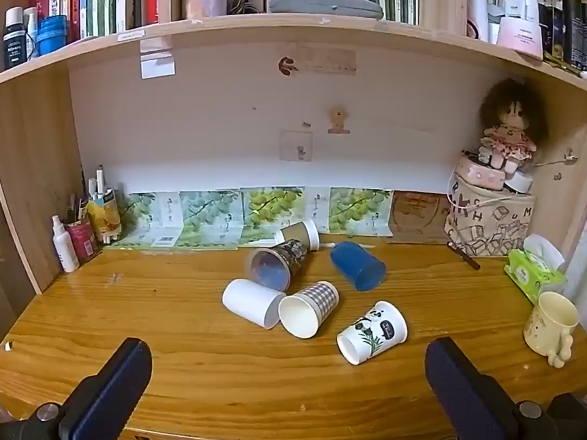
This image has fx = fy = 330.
Suppose each object is pasted where the other one was. Is the plain white cup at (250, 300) now to the right or left of the doll? right
From the camera's view, the space between the plain white cup and the doll lies on which side of the doll, left or right? left
Using screen coordinates where y increases downward, is the dy needed to move a cursor from the plain white cup to the doll positive or negative? negative
